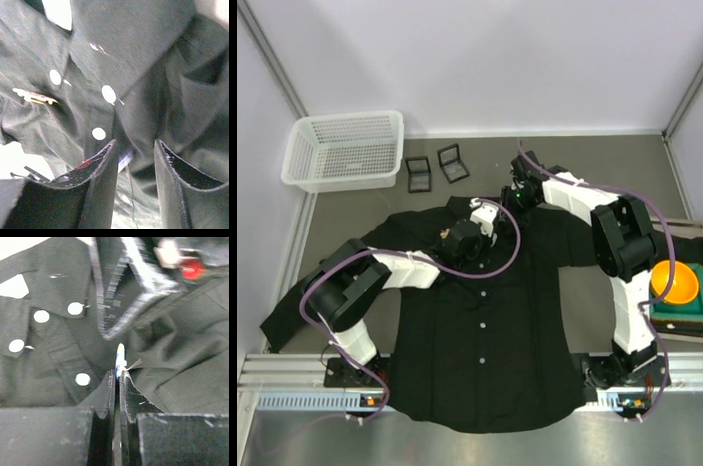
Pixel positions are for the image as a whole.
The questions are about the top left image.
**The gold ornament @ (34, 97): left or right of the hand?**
Should be left.

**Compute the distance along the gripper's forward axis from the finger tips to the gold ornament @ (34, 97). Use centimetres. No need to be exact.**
Around 7 centimetres forward.

